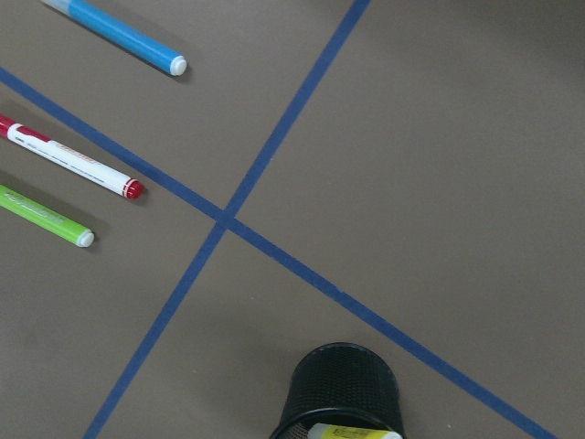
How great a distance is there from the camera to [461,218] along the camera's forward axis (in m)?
0.30

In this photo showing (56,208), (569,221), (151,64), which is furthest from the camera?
(56,208)

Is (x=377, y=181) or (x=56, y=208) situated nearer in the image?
(x=377, y=181)

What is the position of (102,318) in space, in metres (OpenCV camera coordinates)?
(-0.155, 0.080, 0.347)

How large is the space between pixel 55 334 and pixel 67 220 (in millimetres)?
99

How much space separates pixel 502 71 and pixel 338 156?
4.89 inches

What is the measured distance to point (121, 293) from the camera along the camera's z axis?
0.34 meters

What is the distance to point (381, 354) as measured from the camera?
31.8 centimetres

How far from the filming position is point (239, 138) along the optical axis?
317 mm

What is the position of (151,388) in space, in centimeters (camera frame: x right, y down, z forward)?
(-11.6, 13.7, 34.7)

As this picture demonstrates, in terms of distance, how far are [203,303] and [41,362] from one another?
155 millimetres

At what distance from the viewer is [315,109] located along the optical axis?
1.010ft

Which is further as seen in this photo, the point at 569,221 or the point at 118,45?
the point at 118,45

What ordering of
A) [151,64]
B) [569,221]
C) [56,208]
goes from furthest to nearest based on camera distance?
[56,208], [151,64], [569,221]

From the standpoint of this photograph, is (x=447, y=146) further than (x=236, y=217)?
No

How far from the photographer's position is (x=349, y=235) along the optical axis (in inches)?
12.31

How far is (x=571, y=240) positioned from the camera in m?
0.29

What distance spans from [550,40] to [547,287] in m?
0.17

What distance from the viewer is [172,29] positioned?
1.038ft

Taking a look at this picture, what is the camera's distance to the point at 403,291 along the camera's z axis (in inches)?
12.25

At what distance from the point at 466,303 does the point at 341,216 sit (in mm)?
110

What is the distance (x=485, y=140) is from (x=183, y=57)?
224 mm

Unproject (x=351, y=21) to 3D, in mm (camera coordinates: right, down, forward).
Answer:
(42, -141, 299)
